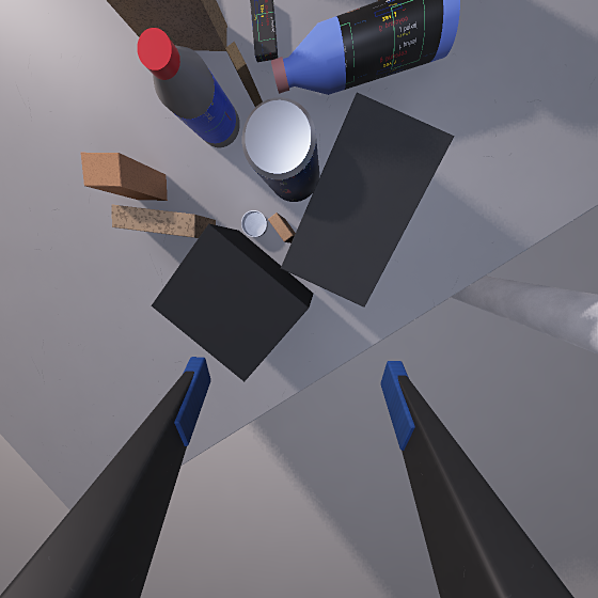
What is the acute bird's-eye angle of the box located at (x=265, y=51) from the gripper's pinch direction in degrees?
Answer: 84 degrees
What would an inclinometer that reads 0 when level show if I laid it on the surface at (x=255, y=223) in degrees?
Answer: 0 degrees
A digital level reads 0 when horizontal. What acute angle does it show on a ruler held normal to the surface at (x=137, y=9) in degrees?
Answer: 0 degrees
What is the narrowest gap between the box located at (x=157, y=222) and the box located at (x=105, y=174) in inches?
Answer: 0.6 inches
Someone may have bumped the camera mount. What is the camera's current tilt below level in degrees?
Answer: 78 degrees
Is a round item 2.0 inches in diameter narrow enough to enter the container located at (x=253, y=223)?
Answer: no
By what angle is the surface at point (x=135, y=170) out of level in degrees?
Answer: 90 degrees
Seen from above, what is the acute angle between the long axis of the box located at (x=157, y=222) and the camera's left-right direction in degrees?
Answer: 7 degrees
